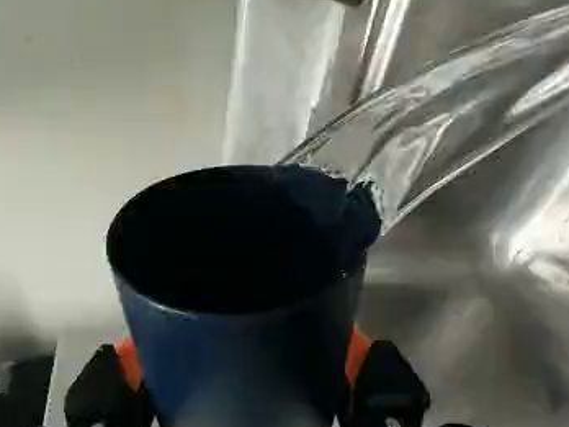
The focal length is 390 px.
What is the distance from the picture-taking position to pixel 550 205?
0.41 metres

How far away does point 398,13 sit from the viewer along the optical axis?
323 mm

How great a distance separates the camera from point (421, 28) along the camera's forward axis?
12.96 inches

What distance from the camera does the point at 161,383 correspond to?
9.6 centimetres

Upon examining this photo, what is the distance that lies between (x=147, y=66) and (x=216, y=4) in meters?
0.10

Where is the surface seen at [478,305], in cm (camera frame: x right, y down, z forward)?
(18.9, 9.2, 39.9)

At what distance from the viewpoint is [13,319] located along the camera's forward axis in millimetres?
592

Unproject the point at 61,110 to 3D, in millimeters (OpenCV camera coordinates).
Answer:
(-255, -117, 434)

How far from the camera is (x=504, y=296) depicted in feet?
1.36

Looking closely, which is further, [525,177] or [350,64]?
[525,177]

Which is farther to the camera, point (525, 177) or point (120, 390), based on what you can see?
point (525, 177)

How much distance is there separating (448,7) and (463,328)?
0.27 meters

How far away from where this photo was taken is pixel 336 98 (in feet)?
1.33

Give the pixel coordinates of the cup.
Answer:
(242, 391)

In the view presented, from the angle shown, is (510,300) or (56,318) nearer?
(510,300)

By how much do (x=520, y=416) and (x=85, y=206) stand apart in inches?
20.67

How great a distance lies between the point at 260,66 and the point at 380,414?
15.57 inches

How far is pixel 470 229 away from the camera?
451mm
